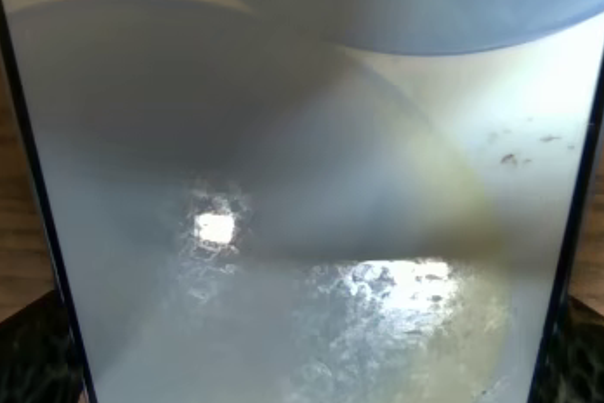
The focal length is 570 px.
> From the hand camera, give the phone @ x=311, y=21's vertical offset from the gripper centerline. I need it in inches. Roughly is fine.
Just 2 inches up.
